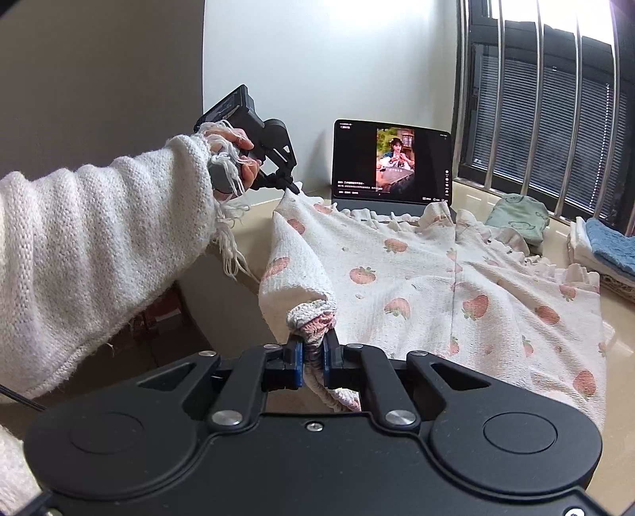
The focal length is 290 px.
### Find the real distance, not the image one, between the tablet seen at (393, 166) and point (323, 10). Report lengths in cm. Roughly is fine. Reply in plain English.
As the crow flies, the tablet seen at (393, 166) to point (323, 10) is 43 cm.

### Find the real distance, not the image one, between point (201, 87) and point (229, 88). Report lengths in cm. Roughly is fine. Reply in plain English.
As the crow flies, point (201, 87) to point (229, 88) is 6 cm.

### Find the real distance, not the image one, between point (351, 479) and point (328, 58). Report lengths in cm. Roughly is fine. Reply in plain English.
As the crow flies, point (351, 479) to point (328, 58) is 76 cm.

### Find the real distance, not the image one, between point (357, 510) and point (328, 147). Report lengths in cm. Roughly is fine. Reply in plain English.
As the crow flies, point (357, 510) to point (328, 147) is 75 cm.

